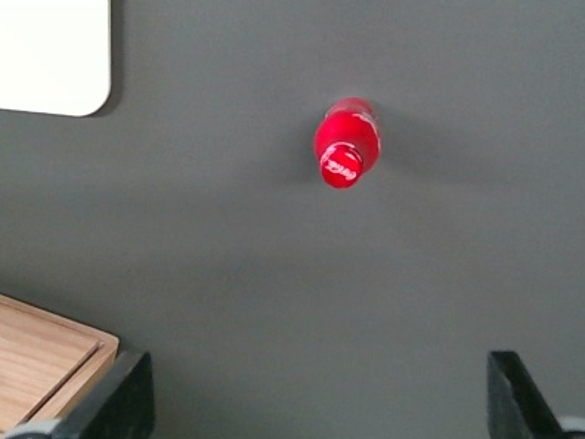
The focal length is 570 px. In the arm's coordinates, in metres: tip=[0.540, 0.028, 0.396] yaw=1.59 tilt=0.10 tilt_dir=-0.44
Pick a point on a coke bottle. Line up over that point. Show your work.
Coke bottle: at (346, 147)
Where the gripper would land: (350, 174)
Error right in the image ≈ -0.003 m
Error up in the image ≈ 0.017 m
Image right, in the arm's axes = (cos(yaw), sin(yaw)) = (cos(1.59), sin(1.59)) = (-0.019, 1.000)
Image up, in the arm's axes = (-sin(yaw), cos(yaw)) = (-1.000, -0.019)
Move = error right × image right + error up × image up = -0.003 × (-0.019, 1.000) + 0.017 × (-1.000, -0.019) = (-0.017, -0.003) m
New position = tip + move = (0.540, 0.028) + (-0.017, -0.003) = (0.523, 0.025) m
Length of the move = √((-0.017)² + (-0.003)²) = 0.017 m
Lined up before moving (within 0.02 m)? 0.017 < 0.02, so yes
